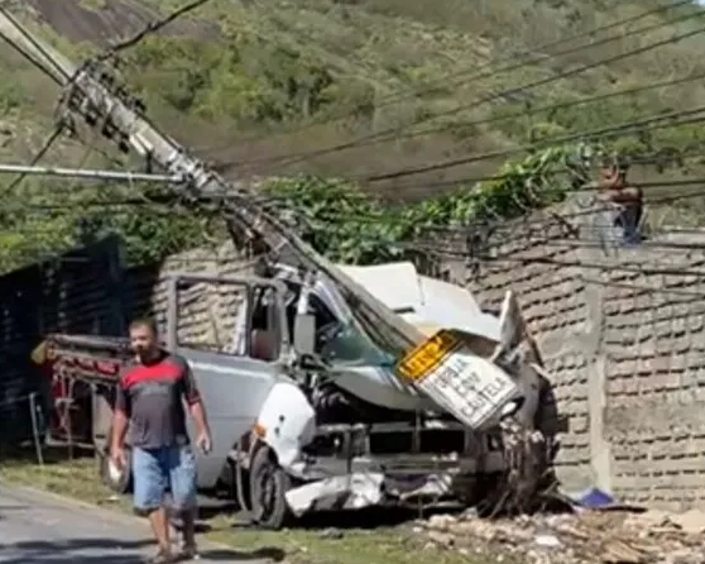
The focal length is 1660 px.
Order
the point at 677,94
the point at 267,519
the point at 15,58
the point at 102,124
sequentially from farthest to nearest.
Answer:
the point at 15,58
the point at 677,94
the point at 102,124
the point at 267,519

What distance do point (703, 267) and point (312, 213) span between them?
800 centimetres

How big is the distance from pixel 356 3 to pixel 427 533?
163 feet

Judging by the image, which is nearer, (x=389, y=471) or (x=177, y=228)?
(x=389, y=471)

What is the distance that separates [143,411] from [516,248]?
6.98m

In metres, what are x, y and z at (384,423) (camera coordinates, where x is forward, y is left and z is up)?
(15.77, -0.31, -1.34)

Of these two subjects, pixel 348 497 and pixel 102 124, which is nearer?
pixel 348 497

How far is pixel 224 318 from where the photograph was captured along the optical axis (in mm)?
22234

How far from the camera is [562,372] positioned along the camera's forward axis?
55.3 ft

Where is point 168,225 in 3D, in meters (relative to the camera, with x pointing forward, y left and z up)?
(29.50, 3.28, 1.00)

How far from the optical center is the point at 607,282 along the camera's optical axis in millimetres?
15995

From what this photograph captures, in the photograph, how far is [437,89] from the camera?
127 feet

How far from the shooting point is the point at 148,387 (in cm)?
1155

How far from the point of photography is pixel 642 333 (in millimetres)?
15628

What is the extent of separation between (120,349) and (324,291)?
9.05 ft

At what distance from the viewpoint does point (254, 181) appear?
25215 mm

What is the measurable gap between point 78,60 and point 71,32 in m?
19.2

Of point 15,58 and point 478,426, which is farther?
point 15,58

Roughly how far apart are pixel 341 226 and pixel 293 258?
3.65 metres

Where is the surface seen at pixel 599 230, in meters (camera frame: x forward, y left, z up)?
(16.15, -2.41, 0.50)

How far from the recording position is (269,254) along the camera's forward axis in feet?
59.3

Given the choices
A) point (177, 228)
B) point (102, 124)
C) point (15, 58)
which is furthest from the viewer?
point (15, 58)

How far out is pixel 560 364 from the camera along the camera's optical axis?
55.5 ft
